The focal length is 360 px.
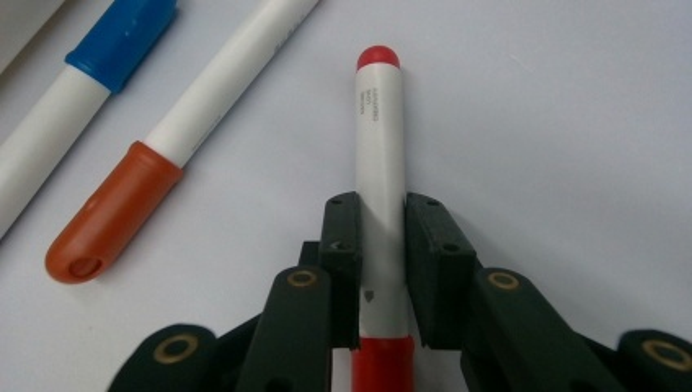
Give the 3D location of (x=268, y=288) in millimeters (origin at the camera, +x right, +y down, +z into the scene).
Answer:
(-24, 29, 111)

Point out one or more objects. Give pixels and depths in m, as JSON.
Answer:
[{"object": "red cap", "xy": [382, 366], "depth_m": 0.080}]

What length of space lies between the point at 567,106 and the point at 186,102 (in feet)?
0.42

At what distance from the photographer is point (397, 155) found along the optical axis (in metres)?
0.10

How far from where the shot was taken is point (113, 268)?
0.380 feet

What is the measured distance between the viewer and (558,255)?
0.11m

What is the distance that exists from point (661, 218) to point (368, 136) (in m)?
0.10

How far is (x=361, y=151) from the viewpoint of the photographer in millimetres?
96

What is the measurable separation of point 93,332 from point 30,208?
5.1 centimetres

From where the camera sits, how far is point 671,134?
0.12 meters

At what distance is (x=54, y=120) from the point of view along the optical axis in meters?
0.12

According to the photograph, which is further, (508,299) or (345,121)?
(345,121)

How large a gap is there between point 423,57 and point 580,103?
0.06 meters

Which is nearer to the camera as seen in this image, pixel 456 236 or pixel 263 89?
pixel 456 236

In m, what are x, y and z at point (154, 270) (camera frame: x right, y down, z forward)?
(-0.062, 0.024, 0.115)

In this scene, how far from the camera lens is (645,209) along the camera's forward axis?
111mm

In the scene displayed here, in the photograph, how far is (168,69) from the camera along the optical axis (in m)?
0.13

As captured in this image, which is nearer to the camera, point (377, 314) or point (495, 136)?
point (377, 314)
